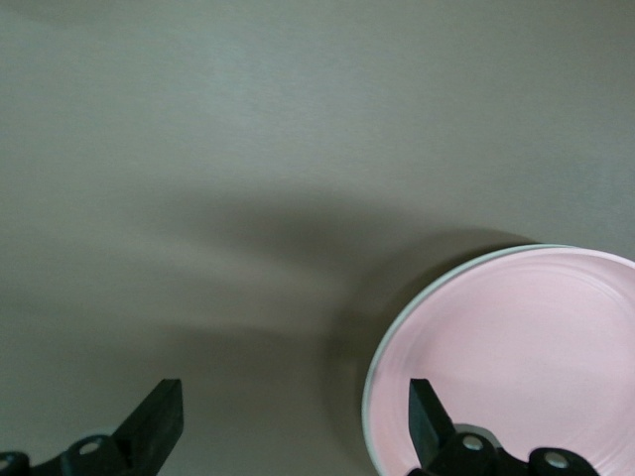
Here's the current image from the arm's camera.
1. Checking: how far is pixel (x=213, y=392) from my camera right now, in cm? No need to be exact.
It's about 24 cm away.
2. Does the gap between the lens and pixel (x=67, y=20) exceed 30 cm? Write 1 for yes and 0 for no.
0
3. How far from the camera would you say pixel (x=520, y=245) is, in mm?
Depth: 228 mm.
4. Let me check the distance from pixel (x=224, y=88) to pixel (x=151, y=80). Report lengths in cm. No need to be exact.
4 cm or so.
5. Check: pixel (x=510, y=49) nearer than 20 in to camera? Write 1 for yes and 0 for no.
1
